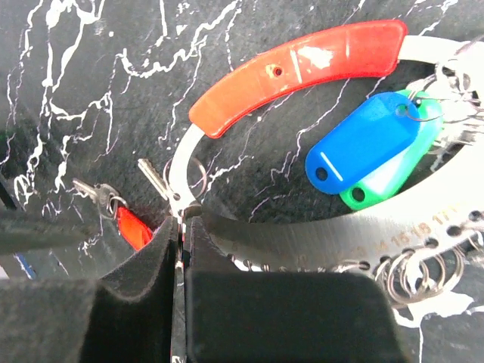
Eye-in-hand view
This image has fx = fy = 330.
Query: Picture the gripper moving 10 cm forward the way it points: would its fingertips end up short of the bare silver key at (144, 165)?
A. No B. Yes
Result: A
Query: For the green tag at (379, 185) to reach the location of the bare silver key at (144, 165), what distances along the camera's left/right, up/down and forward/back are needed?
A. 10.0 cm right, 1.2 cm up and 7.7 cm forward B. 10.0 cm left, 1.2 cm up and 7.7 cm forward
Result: B
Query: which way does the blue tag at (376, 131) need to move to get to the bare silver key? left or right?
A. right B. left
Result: B
